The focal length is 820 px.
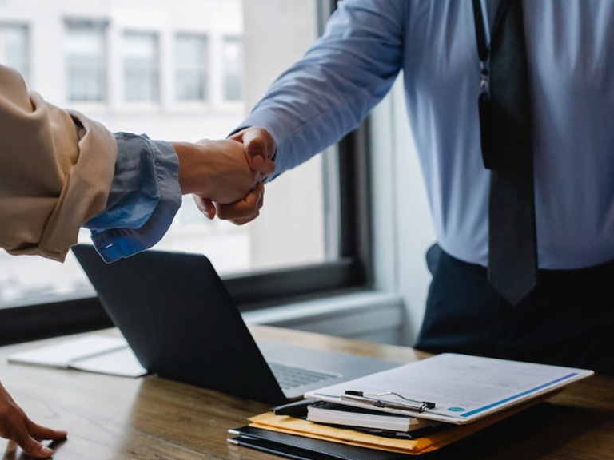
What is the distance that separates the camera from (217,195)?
1201 millimetres

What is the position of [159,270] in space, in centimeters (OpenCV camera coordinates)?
(-21, 6, 115)

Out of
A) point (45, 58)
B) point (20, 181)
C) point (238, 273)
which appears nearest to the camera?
point (20, 181)

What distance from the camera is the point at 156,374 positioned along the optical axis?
1.35m

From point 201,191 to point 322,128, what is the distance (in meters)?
0.48

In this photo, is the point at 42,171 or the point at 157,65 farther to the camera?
the point at 157,65

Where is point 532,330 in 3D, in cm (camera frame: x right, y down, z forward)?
(39, 17, 140)

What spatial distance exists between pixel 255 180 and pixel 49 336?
0.99 metres

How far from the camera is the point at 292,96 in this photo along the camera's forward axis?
152cm

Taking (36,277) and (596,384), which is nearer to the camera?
(596,384)

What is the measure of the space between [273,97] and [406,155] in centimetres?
129

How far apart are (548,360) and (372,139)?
5.16 feet

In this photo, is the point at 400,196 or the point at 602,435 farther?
the point at 400,196

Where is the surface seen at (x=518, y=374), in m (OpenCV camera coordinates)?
(0.28, 0.19, 1.08)

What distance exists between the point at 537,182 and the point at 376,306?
4.42 ft

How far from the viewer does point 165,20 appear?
7.76 feet

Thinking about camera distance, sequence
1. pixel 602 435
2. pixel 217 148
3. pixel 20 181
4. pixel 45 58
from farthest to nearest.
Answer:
pixel 45 58 → pixel 217 148 → pixel 602 435 → pixel 20 181

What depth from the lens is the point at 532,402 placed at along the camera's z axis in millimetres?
1055

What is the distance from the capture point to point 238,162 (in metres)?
1.25

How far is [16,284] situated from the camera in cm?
206

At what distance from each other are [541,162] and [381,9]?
0.44 m

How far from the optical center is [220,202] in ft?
4.13

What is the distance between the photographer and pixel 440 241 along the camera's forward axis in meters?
1.58
